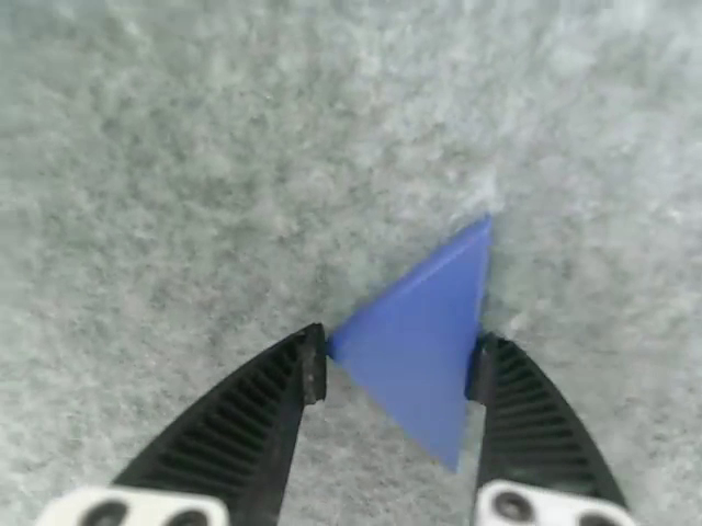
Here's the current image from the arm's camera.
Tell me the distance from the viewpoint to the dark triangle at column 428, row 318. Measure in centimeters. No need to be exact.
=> 11 cm.
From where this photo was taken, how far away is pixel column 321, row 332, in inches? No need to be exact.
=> 5 in.
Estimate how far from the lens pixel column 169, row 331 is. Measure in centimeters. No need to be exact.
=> 13 cm.
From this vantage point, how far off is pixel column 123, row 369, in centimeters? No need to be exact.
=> 14 cm.
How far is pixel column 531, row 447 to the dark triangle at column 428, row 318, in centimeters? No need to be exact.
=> 3 cm.
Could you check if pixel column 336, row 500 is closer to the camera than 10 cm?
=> Nope.
